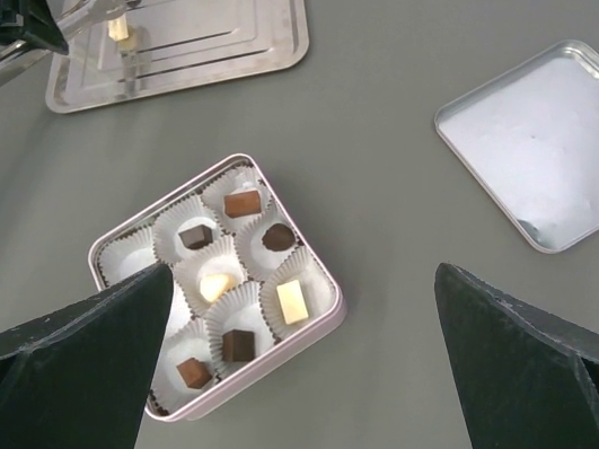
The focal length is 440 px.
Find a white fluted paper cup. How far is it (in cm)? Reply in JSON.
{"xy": [299, 267], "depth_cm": 40.8}
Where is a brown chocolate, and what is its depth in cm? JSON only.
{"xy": [244, 203], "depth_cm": 44.2}
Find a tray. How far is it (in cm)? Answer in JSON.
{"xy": [560, 138], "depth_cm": 43.8}
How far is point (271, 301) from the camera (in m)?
0.391
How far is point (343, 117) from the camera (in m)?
0.490
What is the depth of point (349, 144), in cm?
47.4
